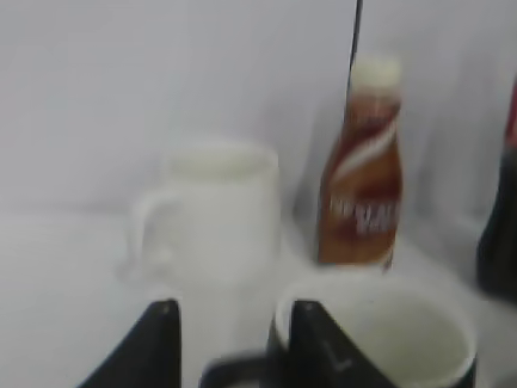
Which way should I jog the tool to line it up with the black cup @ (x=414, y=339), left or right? right
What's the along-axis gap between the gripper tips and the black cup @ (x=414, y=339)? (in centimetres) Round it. approximately 12 cm
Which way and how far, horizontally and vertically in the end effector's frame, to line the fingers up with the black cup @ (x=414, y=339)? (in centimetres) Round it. right 8 cm / down 8 cm
